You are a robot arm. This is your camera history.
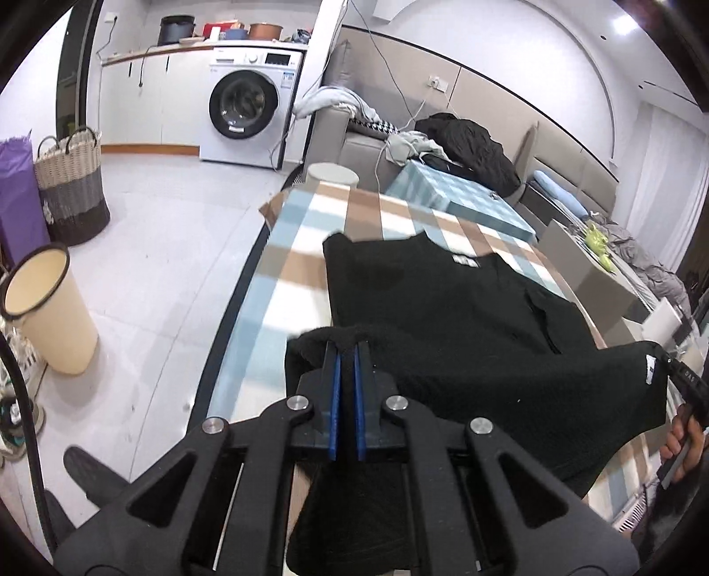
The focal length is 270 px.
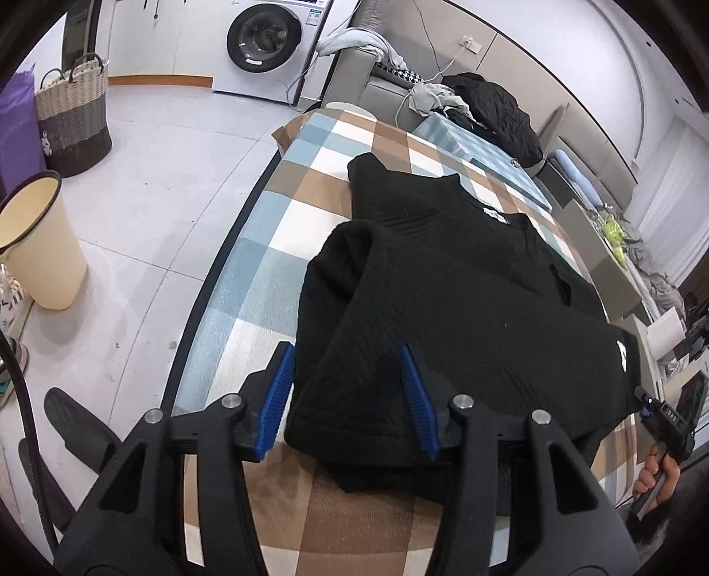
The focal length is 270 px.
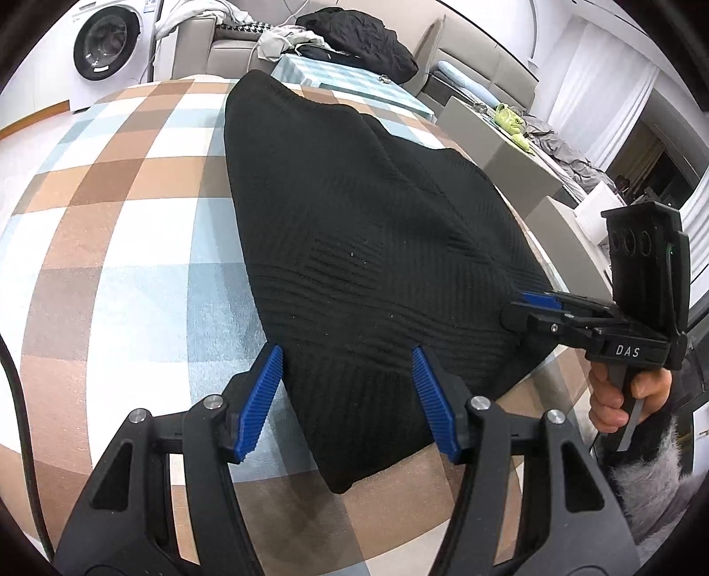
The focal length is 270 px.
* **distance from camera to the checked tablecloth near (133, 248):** 149mm
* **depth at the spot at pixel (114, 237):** 147mm
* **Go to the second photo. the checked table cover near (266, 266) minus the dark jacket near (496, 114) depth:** -1265mm
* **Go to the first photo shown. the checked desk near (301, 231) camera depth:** 415mm
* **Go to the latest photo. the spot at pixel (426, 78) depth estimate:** 2161mm
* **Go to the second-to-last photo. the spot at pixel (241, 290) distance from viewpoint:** 183mm
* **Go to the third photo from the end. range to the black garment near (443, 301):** 335mm
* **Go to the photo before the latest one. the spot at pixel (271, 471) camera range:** 121mm
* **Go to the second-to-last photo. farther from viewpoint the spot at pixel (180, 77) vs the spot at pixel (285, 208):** the spot at pixel (180, 77)
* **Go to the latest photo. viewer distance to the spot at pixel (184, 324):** 138mm
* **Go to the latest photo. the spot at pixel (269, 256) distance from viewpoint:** 146mm
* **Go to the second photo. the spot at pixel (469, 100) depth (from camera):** 1400mm
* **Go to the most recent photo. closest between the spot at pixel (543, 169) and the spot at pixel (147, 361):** the spot at pixel (147, 361)
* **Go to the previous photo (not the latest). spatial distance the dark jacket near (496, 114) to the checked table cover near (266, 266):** 2038mm
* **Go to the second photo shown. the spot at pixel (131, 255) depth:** 699mm
